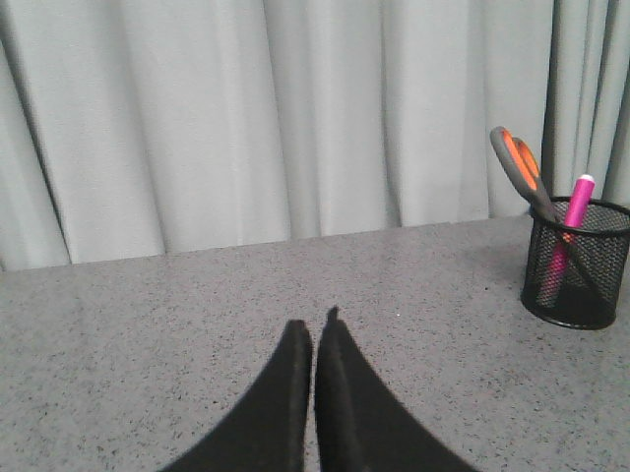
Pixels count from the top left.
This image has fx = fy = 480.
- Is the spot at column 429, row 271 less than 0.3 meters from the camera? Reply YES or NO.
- NO
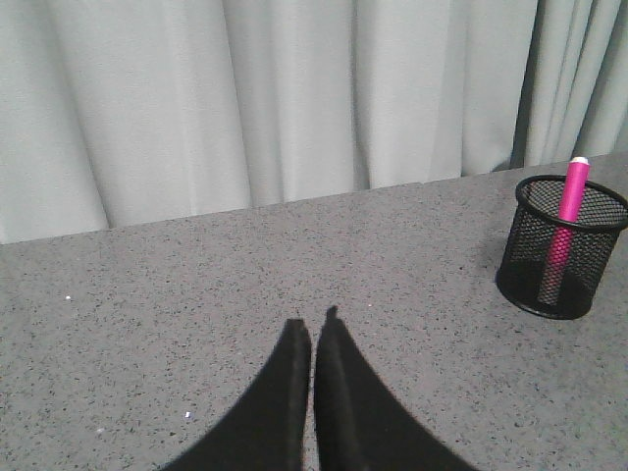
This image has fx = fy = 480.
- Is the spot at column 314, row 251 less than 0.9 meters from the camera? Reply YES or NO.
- YES
